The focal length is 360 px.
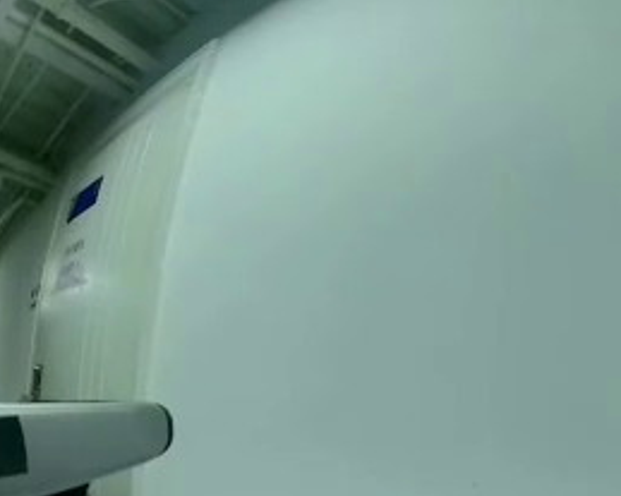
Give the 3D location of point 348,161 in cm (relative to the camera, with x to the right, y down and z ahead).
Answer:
(5.7, -13.6, 57.6)

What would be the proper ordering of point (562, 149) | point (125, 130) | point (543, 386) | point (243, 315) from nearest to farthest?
1. point (543, 386)
2. point (562, 149)
3. point (243, 315)
4. point (125, 130)

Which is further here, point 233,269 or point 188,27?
point 188,27

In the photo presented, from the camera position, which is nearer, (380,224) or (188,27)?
(380,224)

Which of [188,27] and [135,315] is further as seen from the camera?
[188,27]

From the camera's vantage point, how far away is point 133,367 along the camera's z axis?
732 mm

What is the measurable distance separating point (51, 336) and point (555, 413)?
142.3 centimetres

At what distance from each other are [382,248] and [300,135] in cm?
30.0

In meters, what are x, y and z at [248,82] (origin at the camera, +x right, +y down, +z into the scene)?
(-0.151, -0.391, 0.868)

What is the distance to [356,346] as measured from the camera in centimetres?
44.5

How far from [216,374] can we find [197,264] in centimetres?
22.6

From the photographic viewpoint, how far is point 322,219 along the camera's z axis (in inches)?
22.04

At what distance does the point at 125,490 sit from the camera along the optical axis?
2.030 ft

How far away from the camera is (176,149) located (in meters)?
0.945

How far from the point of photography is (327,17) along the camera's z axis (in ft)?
2.632

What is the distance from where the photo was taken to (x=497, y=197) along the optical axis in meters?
0.412

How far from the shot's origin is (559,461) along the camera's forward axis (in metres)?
0.257

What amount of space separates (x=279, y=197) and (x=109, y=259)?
616 millimetres

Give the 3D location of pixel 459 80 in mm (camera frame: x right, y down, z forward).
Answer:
(213, -264, 520)

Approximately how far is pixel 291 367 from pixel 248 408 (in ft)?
0.328

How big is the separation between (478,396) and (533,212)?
0.738 feet

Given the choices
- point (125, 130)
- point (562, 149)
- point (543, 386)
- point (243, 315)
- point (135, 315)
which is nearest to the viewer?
point (543, 386)

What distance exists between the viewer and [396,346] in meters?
0.412
